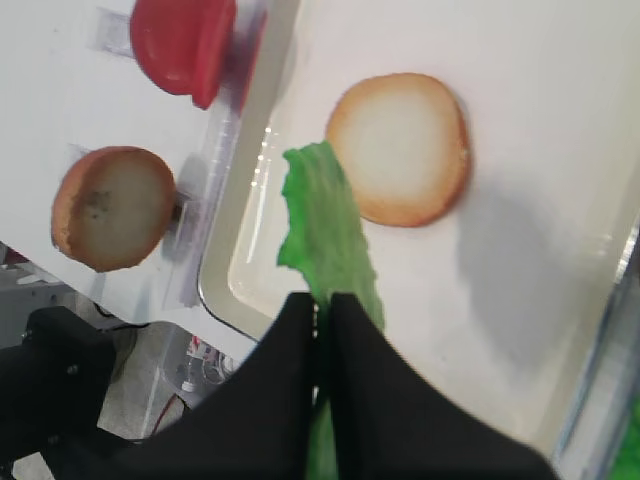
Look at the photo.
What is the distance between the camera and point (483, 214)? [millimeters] 296 millimeters
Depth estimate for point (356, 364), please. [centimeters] 8.5 centimeters
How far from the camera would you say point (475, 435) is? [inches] 2.4 inches
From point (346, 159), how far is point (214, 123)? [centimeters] 13.1 centimeters
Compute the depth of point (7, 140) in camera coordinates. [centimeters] 51.0 centimeters
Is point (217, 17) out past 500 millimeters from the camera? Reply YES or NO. NO
